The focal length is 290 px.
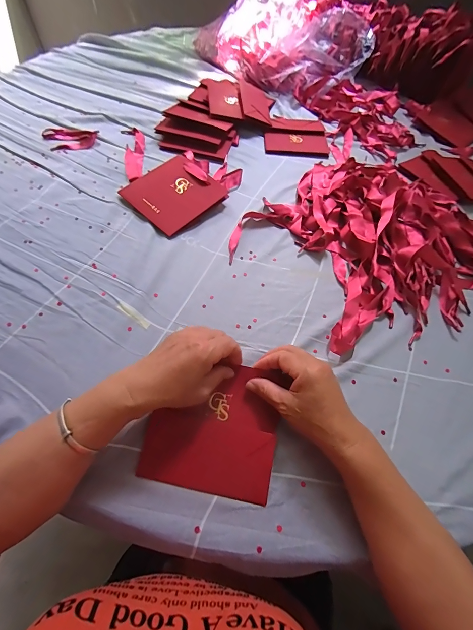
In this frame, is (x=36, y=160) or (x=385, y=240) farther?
(x=36, y=160)

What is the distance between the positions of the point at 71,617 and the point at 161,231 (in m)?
0.450

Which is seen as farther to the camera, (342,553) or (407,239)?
(407,239)

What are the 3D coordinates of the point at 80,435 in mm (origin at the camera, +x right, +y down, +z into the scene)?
(-142, 109, 267)

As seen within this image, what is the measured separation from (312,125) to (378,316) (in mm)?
526

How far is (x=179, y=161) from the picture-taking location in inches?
21.54

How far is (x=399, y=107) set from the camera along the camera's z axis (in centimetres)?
78.4

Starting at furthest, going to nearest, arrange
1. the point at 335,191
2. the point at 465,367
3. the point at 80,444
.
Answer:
the point at 335,191 > the point at 465,367 > the point at 80,444

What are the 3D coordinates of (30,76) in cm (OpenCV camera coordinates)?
(-54.2, -62.9, 77.3)

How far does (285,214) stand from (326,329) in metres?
0.228

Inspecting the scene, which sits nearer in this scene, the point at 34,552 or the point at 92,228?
the point at 92,228

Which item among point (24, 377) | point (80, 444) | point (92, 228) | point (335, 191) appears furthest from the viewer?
point (335, 191)

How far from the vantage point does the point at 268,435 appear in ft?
1.056

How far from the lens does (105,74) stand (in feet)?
2.593

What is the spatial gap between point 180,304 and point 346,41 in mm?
984

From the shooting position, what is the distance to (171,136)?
2.070 feet

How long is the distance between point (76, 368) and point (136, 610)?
0.241 metres

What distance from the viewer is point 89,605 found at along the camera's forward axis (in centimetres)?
23.3

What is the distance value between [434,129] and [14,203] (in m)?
0.963

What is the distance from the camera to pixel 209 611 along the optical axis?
24.7cm

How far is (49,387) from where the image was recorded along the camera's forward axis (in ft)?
1.153

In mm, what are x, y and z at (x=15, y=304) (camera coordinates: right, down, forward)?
(-306, -15, 406)

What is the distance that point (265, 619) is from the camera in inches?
9.33
